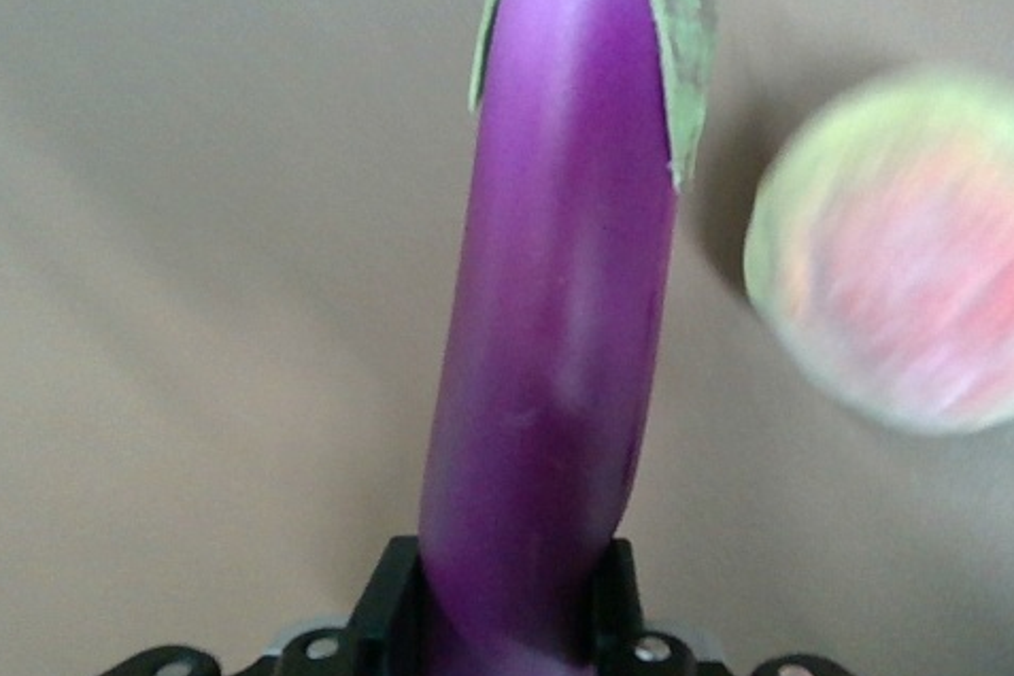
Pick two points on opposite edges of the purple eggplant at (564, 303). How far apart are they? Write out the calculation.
Real span: about 3.2 cm
Opposite edges: (457, 289), (659, 317)
Span in pixels = sqrt((659 - 457)^2 + (317 - 289)^2) = 204 px
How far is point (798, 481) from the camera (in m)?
0.226
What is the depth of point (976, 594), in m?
0.223
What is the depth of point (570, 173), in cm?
11.9
